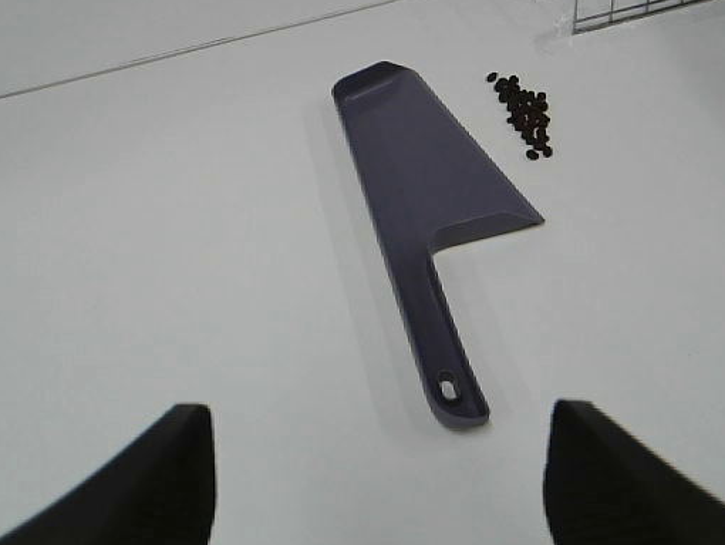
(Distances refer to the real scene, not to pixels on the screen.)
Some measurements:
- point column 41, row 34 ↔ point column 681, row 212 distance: 25.8 inches
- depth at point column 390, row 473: 15.4 inches
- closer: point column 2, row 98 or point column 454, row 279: point column 454, row 279
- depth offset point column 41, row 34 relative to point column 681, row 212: 10.4 inches
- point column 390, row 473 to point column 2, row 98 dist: 21.3 inches
